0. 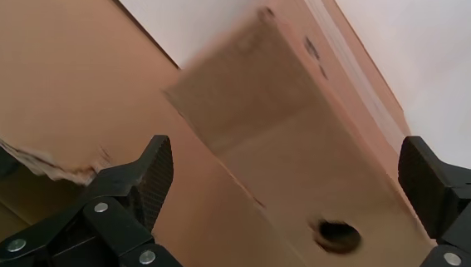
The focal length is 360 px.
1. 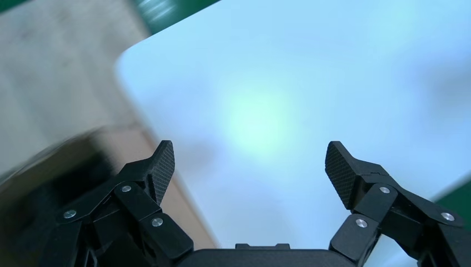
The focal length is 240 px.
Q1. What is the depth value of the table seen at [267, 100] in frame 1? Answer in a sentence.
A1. The camera sees the table seen at [267, 100] in frame 1 at a depth of 34.5 centimetres.

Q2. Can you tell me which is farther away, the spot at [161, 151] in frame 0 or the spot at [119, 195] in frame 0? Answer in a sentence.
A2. Of the spot at [161, 151] in frame 0 and the spot at [119, 195] in frame 0, the more remote from the camera is the spot at [161, 151] in frame 0.

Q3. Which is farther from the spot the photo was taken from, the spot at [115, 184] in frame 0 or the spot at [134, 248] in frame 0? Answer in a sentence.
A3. Given the spot at [115, 184] in frame 0 and the spot at [134, 248] in frame 0, the farther one from the lens is the spot at [115, 184] in frame 0.

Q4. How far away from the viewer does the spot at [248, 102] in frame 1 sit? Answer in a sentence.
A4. Seen from the camera, the spot at [248, 102] in frame 1 lies at a depth of 34.1 centimetres.

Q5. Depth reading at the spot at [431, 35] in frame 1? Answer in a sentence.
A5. From the lens, the spot at [431, 35] in frame 1 is about 38.7 centimetres away.

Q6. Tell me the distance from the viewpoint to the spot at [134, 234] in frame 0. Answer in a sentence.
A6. The camera depth at the spot at [134, 234] in frame 0 is 9.5 centimetres.

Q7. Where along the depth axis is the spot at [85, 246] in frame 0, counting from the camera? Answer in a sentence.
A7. Along the camera's viewing axis, the spot at [85, 246] in frame 0 is 10.3 centimetres out.

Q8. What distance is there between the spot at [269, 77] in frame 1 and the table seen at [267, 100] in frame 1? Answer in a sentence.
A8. A string stretched from the spot at [269, 77] in frame 1 to the table seen at [267, 100] in frame 1 would measure 3.2 centimetres.

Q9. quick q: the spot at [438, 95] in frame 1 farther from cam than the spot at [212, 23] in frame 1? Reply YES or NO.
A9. YES

